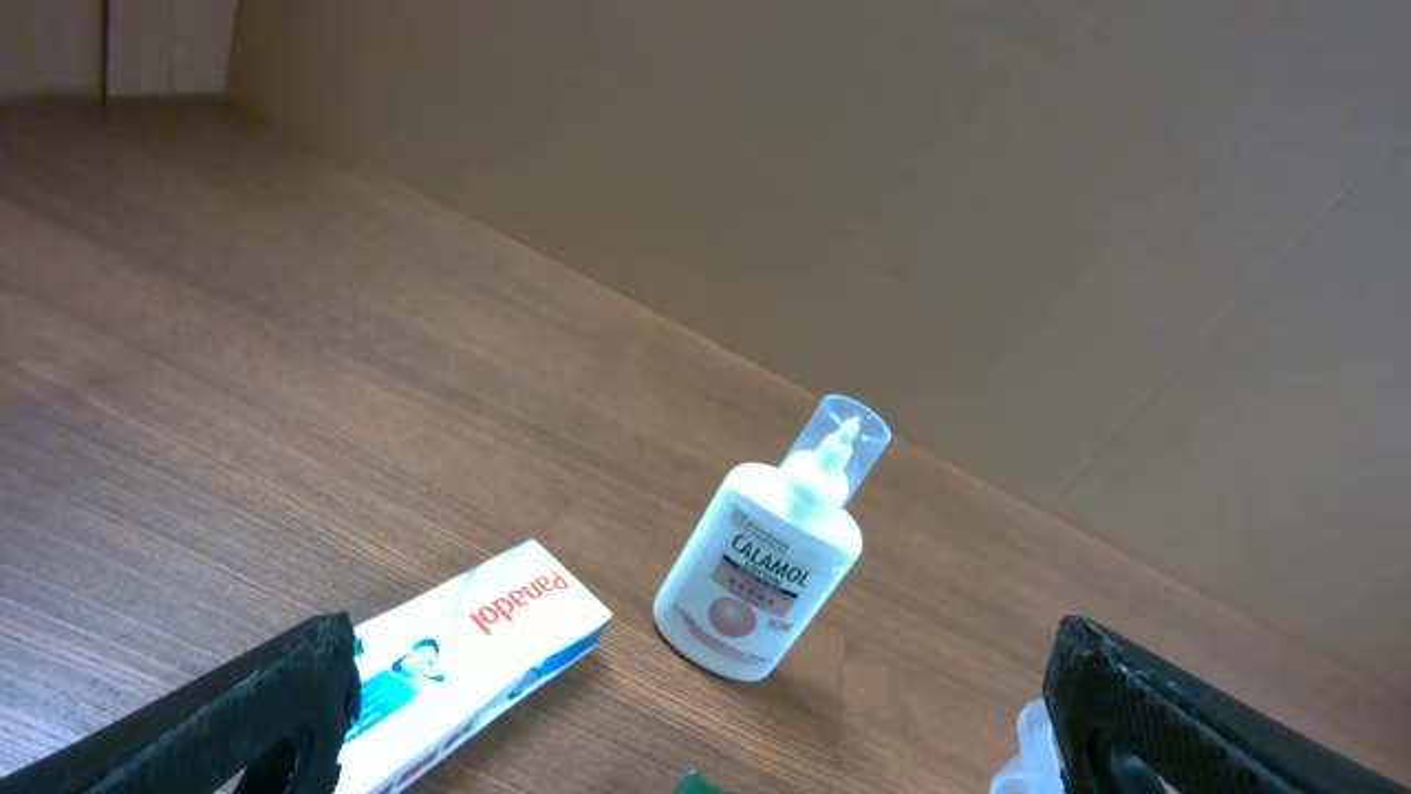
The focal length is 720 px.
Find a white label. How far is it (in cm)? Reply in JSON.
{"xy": [761, 574], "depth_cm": 29.1}
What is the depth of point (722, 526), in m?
0.294
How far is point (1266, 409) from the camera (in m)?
0.557
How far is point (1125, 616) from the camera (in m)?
0.538
